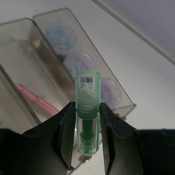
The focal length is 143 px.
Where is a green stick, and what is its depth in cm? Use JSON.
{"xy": [86, 102], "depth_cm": 13.8}
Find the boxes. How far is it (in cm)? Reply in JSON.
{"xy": [4, 26], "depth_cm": 20.5}
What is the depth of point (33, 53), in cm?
27.2
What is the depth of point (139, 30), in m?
0.47
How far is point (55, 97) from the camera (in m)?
0.27
